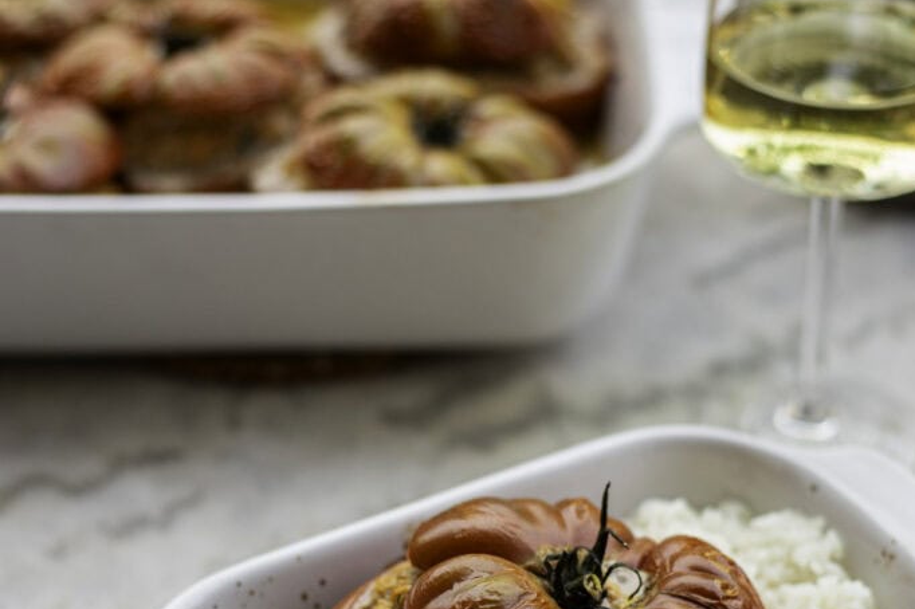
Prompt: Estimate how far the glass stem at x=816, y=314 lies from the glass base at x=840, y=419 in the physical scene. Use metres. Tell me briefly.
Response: I'd say 0.048 metres.

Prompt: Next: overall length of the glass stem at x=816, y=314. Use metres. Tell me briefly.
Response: I make the glass stem at x=816, y=314 about 0.075 metres.

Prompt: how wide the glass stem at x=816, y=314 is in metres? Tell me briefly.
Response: 0.008 metres or so.

